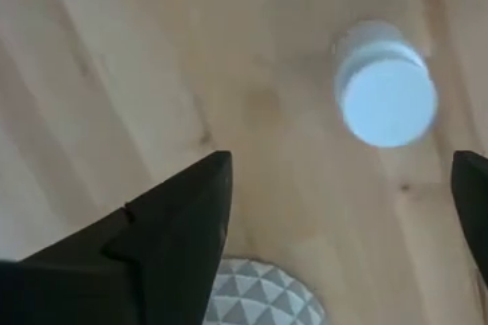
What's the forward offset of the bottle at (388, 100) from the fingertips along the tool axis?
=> 0.070 m
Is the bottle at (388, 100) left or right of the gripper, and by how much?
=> Right by 0.021 m
